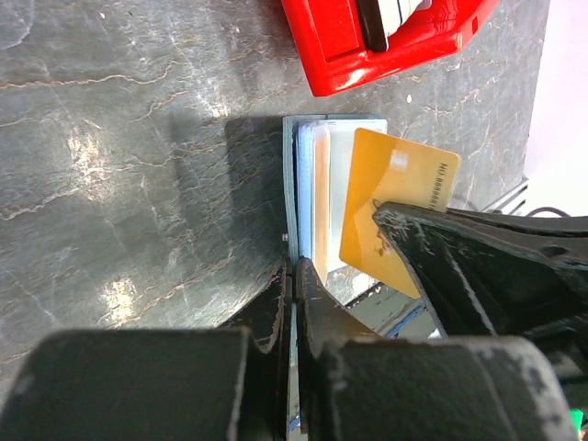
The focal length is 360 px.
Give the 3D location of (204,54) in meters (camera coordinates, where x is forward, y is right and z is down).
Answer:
(0.152, -0.041, -0.071)

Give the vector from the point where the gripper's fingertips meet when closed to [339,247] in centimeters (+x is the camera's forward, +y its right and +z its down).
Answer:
(7.9, 2.7, -0.3)

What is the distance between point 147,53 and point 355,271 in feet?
0.667

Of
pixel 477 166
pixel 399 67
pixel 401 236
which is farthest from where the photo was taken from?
pixel 477 166

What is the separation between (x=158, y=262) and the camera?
15.5 cm

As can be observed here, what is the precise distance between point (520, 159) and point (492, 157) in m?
0.174

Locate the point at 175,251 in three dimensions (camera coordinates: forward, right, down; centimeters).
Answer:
(16.1, -5.5, 1.3)

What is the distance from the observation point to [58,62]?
4.56 inches

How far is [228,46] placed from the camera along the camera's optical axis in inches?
6.30

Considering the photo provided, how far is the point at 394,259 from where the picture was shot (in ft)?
0.651

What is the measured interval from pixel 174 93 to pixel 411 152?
0.358 ft

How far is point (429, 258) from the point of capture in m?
0.178

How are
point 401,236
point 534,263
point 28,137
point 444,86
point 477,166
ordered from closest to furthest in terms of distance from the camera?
point 28,137
point 534,263
point 401,236
point 444,86
point 477,166

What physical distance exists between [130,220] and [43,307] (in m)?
0.042

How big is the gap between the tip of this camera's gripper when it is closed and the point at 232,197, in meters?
0.053

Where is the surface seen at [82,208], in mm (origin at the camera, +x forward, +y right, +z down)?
(129, -79, -5)

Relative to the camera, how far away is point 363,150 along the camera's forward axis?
185 millimetres

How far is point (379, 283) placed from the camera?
314 mm

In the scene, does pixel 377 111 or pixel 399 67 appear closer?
pixel 399 67

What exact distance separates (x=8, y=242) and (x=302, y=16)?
5.37 inches

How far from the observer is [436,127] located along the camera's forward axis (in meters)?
0.339

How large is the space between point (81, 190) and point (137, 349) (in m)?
0.116

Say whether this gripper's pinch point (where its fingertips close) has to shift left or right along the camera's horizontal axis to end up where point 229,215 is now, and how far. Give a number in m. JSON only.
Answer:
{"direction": "left", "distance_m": 0.033}

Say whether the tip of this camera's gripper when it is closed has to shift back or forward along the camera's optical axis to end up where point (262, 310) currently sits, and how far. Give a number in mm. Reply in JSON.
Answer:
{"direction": "back", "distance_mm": 57}

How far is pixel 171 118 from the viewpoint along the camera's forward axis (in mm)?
147

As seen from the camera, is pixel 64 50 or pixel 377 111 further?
pixel 377 111

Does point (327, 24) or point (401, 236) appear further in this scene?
point (401, 236)
